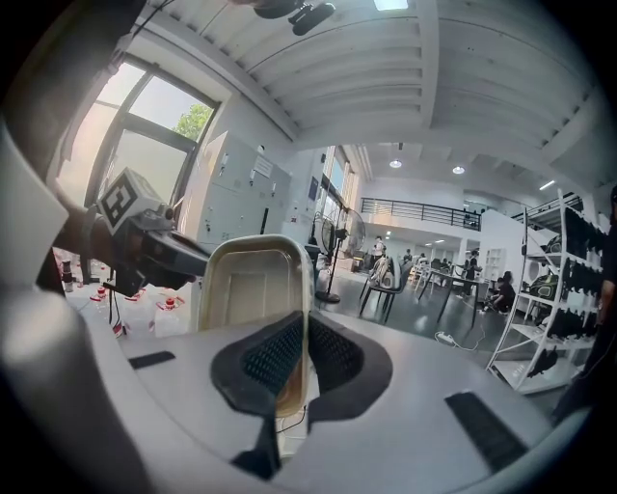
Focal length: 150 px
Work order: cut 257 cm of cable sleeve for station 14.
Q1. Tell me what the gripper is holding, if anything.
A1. The gripper is holding a shallow beige tray by its edge.

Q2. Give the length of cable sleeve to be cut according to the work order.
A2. The work order calls for 257 cm of cable sleeve.

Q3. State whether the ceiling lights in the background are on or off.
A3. They are on.

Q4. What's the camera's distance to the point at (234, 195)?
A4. 112.5 cm or so.

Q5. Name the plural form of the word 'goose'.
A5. The plural of 'goose' is 'geese'.

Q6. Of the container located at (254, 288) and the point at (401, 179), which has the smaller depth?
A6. The nearer one is the container located at (254, 288).

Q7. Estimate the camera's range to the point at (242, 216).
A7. Maybe 123.2 cm.

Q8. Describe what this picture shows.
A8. A wide-angle view from a gripper with dark textured fingers shows a bright, high-ceilinged workspace with lockers, a standing fan, tables, people and a white shelving rack.

